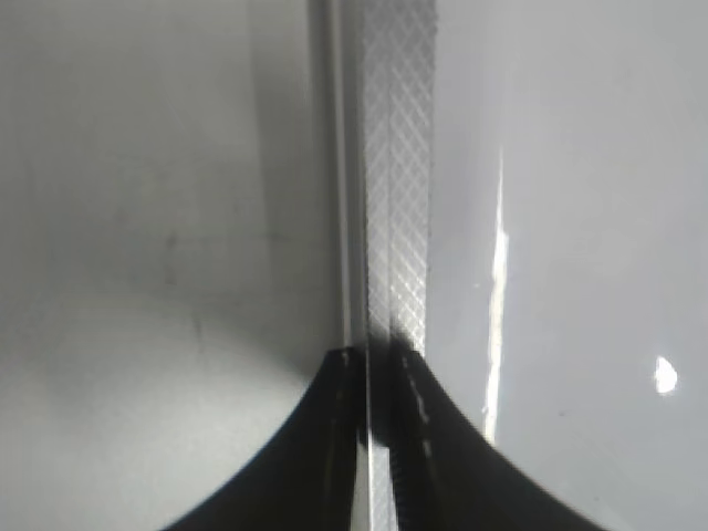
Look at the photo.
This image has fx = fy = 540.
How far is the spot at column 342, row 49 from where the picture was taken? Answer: 3.9 in.
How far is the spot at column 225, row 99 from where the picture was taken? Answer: 3.7 in.
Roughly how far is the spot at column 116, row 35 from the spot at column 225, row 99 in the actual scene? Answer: 0.7 in.
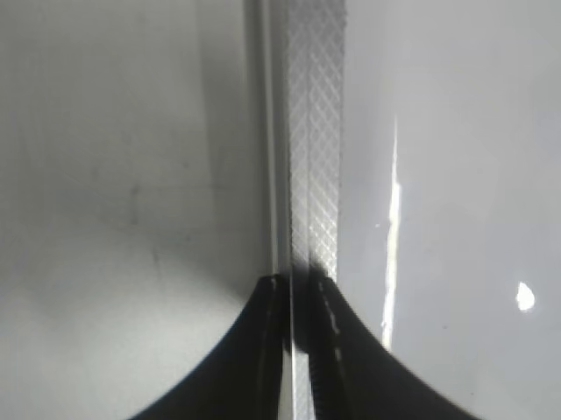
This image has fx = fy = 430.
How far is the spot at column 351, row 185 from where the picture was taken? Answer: 4.6 in.
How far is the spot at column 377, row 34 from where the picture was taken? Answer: 4.2 in.
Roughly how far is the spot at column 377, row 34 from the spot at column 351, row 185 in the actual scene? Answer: 1.5 in.
